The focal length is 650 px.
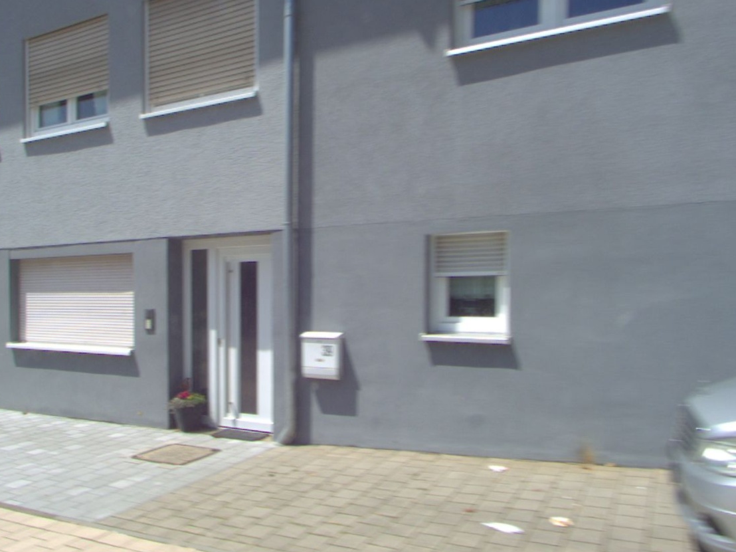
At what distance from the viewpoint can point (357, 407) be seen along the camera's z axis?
19.9 ft

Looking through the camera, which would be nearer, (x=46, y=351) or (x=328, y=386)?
(x=328, y=386)

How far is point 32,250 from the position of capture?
8.00 meters

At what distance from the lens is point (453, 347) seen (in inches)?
225

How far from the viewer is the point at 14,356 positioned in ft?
26.6

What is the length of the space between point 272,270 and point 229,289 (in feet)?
1.79

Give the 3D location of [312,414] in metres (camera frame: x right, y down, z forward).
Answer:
(-0.54, 1.28, 6.24)

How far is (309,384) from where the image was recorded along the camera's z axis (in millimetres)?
6257

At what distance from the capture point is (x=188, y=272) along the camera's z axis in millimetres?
7296

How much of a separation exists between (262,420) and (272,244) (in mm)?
1812

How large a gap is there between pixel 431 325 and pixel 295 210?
169 cm

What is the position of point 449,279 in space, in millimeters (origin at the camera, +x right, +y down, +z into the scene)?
(697, 39, 5962)

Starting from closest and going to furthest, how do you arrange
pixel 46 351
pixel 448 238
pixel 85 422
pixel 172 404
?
pixel 448 238 → pixel 172 404 → pixel 85 422 → pixel 46 351

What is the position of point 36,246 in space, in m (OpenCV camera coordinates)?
(-4.29, -0.38, 8.00)

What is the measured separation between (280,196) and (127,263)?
2299 mm

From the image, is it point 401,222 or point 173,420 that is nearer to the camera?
point 401,222

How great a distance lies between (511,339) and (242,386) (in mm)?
2946

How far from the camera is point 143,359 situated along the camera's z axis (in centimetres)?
717

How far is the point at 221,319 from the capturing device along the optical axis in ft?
23.3

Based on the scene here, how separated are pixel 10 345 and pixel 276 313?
4190 millimetres

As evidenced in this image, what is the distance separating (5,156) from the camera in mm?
8245

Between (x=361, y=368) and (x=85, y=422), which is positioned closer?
(x=361, y=368)

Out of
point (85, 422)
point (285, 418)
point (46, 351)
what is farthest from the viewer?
point (46, 351)
